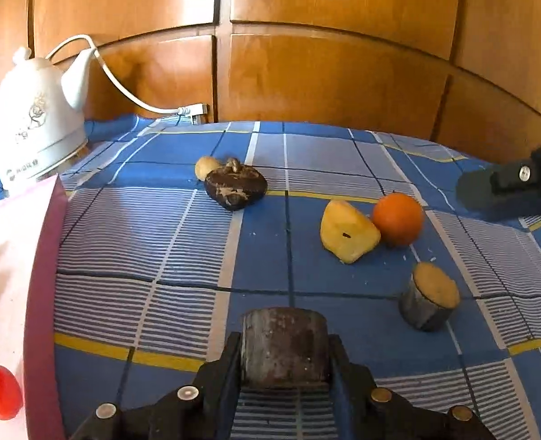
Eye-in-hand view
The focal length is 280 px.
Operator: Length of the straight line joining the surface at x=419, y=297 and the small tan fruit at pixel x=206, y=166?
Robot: 0.190 metres
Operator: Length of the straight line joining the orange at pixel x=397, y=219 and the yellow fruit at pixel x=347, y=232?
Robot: 0.040 metres
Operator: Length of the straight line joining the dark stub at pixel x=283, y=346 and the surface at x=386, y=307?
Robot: 0.084 metres
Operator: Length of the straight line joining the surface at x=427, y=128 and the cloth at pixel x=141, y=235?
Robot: 0.486 metres
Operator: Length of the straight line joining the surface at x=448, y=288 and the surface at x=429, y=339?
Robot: 0.030 metres
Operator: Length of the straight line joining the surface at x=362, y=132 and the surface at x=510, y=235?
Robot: 0.251 metres
